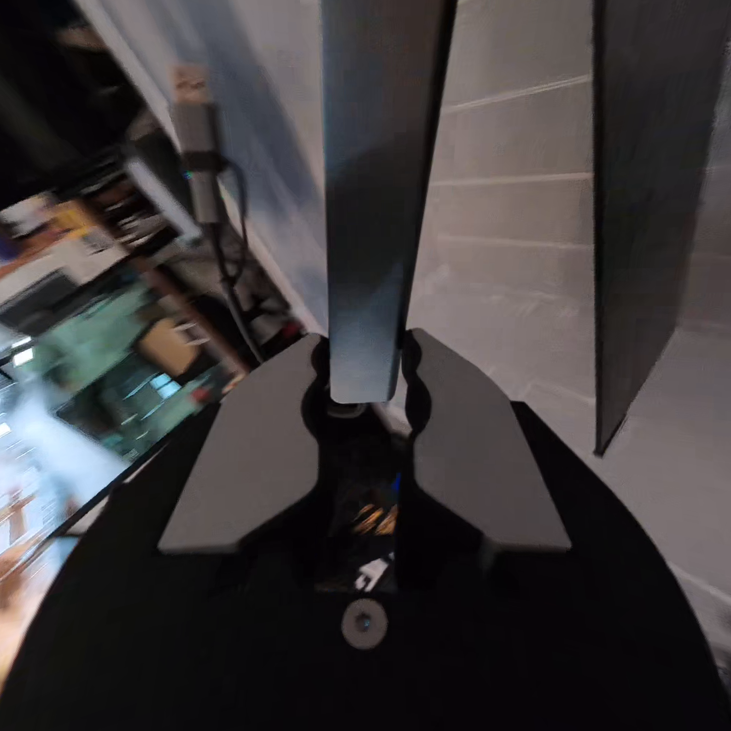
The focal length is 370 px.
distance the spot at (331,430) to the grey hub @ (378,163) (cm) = 99.1
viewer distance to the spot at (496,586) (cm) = 6.4
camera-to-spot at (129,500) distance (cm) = 7.0
